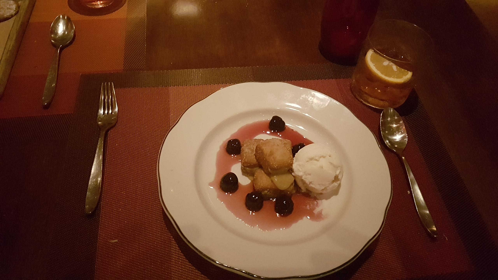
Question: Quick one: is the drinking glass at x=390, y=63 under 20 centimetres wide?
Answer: yes

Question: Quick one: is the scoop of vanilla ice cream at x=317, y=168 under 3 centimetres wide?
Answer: no

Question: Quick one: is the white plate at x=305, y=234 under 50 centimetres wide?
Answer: yes

